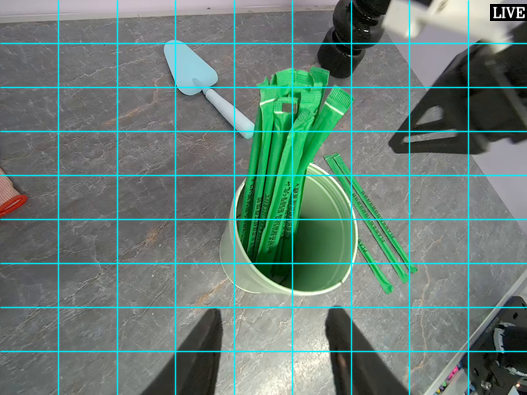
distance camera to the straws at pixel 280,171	5.9 inches.
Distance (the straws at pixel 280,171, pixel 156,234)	8.4 inches.
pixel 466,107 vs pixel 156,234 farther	Pixel 156,234.
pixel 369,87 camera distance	19.6 inches.
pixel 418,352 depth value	12.8 inches.
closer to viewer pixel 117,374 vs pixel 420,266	Pixel 117,374.
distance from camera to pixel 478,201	18.3 inches.
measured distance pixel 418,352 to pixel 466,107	13.3 inches.
